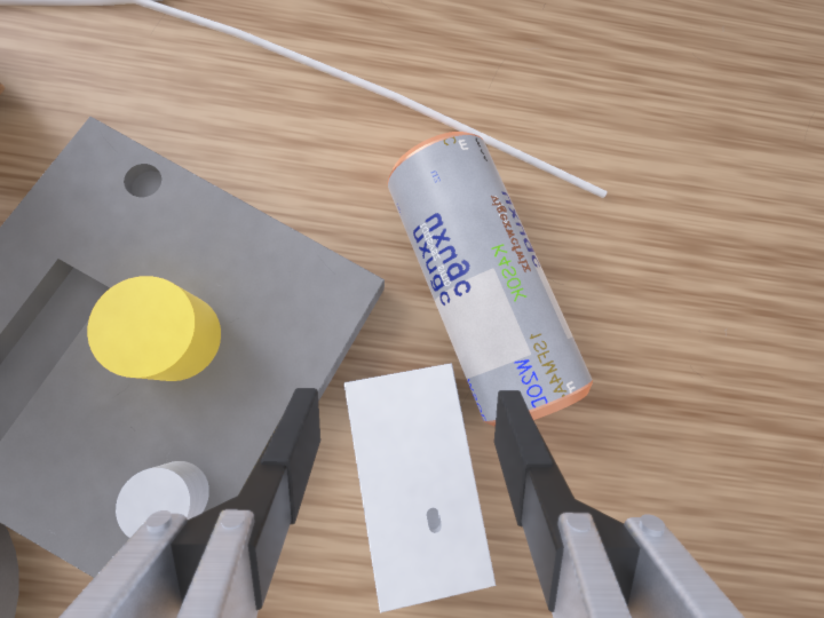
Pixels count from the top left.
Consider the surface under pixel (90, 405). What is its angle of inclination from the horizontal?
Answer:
Approx. 0°
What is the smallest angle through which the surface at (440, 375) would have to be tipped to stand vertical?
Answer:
Approx. 90°
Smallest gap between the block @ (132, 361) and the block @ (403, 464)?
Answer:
Approx. 0.009 meters
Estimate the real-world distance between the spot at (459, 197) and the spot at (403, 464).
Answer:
Approx. 0.119 meters
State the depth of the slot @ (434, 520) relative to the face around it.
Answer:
Approx. 0.006 meters
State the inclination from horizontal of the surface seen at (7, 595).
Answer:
Approx. 90°
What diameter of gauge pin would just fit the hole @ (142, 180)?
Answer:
Approx. 0.018 meters
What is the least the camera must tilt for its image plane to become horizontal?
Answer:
Approx. 12°
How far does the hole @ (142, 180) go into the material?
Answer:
Approx. 0.008 meters
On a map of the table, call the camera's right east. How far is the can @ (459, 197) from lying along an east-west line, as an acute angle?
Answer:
Approx. 68°
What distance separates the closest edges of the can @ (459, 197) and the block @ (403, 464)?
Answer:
Approx. 0.005 meters
